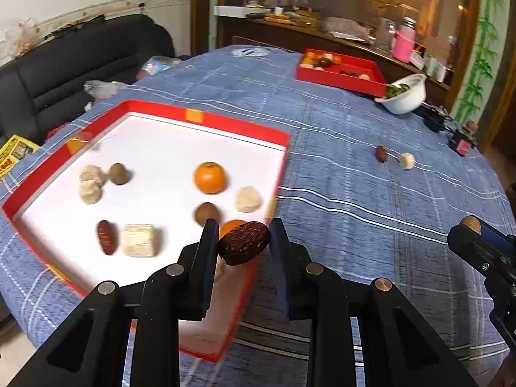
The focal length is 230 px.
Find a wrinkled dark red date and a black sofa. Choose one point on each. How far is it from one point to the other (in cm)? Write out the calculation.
Wrinkled dark red date: pixel (244, 242), depth ≈ 11.0 cm
Black sofa: pixel (51, 82), depth ≈ 74.6 cm
Difference across the image ≈ 98.1 cm
Depth difference = 74.6 - 11.0 = 63.6 cm
Distance = sqrt(difference across the image^2 + depth difference^2) = sqrt(98.1^2 + 63.6^2) = 116.9 cm
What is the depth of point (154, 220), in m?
0.201
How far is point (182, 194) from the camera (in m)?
0.230
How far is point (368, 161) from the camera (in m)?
0.302
